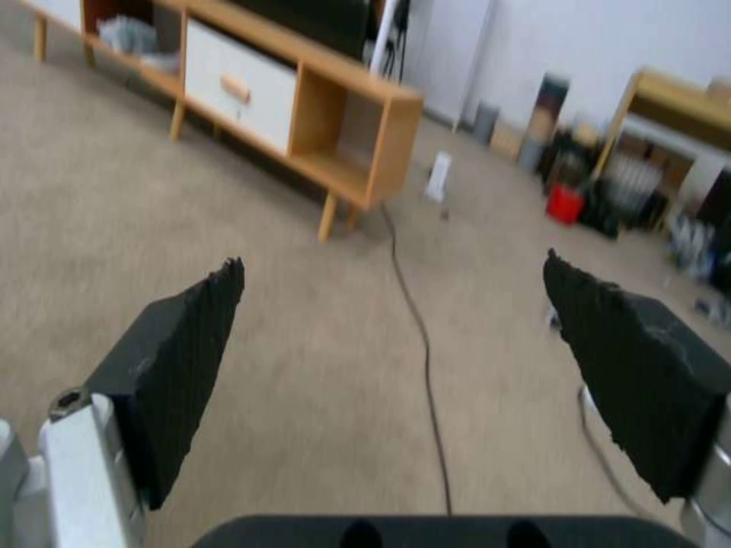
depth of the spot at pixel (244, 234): 1.06 metres
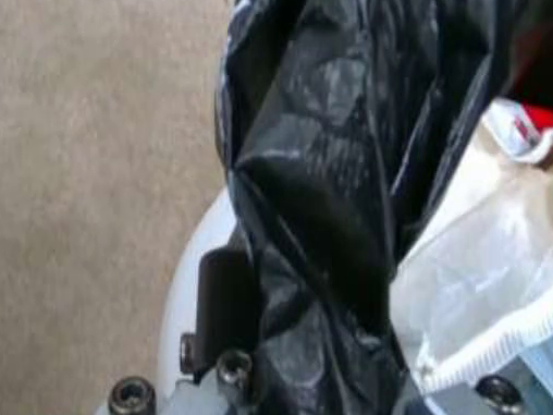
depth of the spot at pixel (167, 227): 0.57 metres
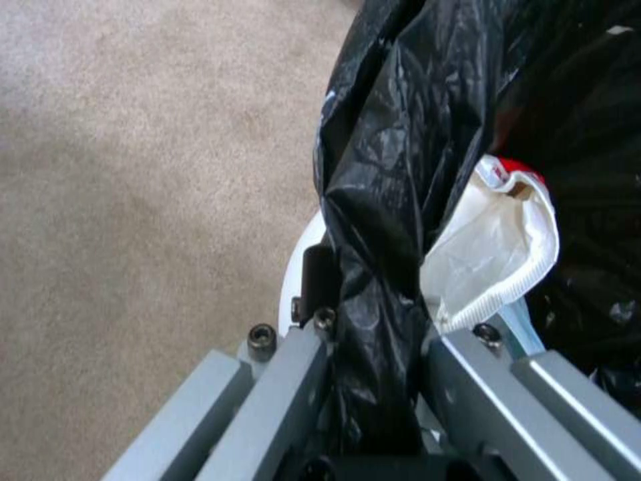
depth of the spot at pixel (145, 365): 0.44 metres
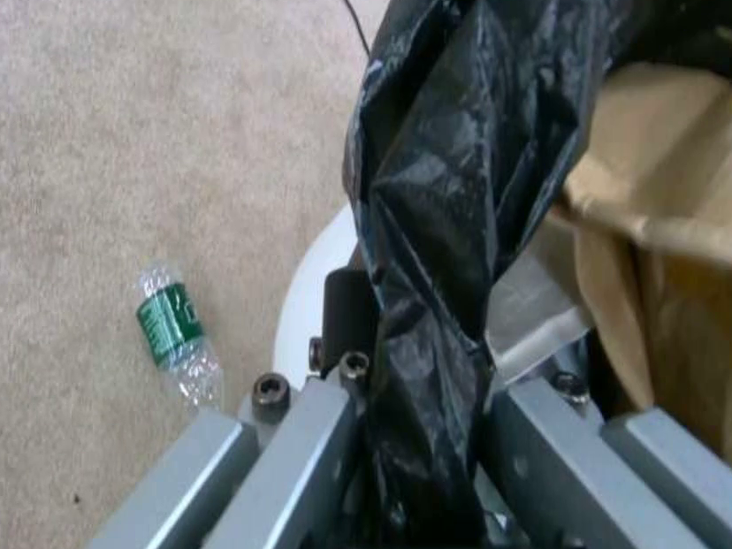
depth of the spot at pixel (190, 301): 0.52 metres
